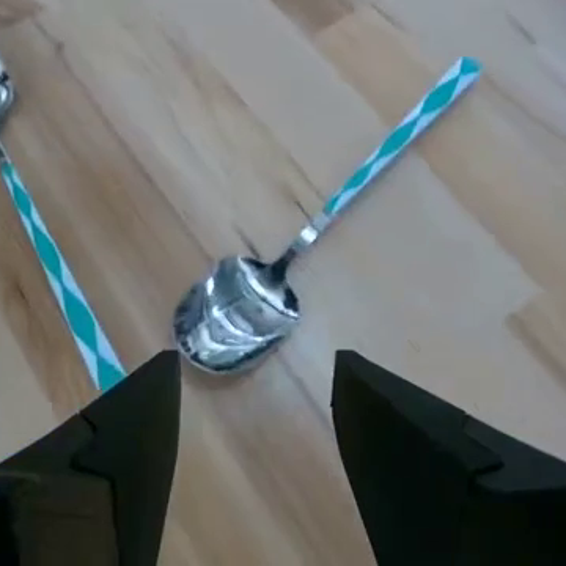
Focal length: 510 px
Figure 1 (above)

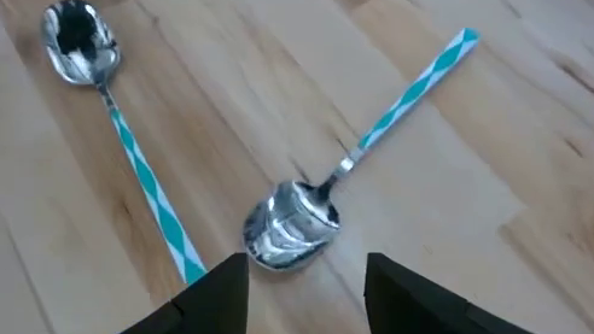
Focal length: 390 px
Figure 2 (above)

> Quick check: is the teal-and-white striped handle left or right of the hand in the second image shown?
right
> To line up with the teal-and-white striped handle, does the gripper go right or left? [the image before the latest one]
right
